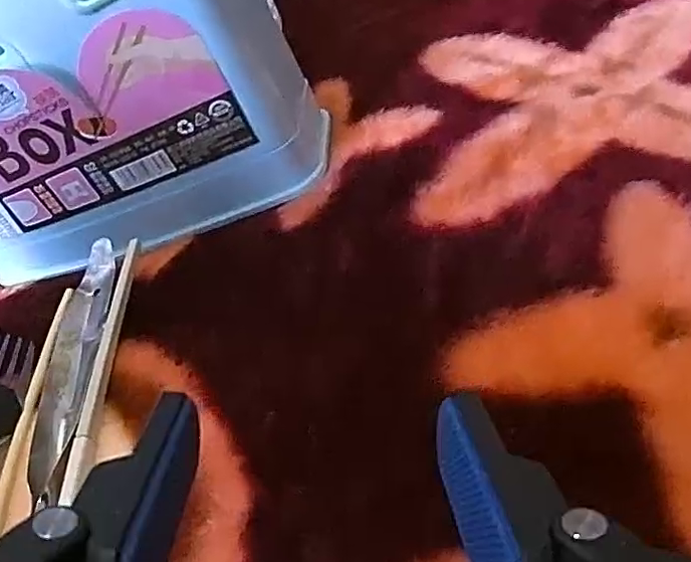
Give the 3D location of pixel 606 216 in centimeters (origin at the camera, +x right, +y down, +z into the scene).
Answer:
(7.6, -1.8, 16.7)

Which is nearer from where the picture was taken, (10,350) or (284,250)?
(284,250)

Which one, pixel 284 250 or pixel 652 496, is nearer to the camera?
pixel 652 496

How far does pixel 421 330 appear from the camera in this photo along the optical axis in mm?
165

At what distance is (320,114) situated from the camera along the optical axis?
27.0cm

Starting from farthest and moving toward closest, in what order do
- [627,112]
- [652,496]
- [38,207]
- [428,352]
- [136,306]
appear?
1. [38,207]
2. [136,306]
3. [627,112]
4. [428,352]
5. [652,496]

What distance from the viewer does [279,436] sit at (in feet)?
0.517

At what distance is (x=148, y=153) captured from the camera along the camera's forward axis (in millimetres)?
225

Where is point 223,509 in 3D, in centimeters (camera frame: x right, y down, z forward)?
(-3.1, 5.9, 14.8)

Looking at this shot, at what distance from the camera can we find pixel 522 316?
15.4 centimetres

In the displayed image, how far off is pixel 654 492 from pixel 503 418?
1.56 inches

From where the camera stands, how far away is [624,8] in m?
0.245

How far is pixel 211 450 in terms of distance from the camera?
0.534 ft

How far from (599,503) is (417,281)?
0.085 m

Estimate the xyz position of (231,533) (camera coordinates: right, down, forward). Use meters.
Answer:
(-0.028, 0.063, 0.143)

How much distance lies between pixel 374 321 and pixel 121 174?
0.125 m

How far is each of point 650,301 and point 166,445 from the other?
11.6 centimetres

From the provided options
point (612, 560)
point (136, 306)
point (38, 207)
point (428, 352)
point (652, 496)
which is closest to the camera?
point (612, 560)

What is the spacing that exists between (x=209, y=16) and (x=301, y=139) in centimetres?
6.3

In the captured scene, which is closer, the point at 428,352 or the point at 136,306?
the point at 428,352

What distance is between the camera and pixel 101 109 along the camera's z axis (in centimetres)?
20.9

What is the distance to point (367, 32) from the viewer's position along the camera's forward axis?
0.317 metres

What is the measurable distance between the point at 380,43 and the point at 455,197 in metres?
0.142
